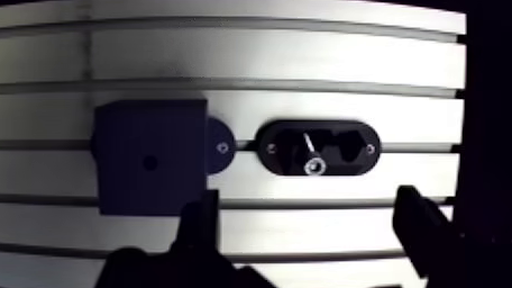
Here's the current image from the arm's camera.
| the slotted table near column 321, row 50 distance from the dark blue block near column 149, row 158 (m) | 0.164 |
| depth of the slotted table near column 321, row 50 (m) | 0.339 |
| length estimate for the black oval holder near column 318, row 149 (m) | 0.112 |
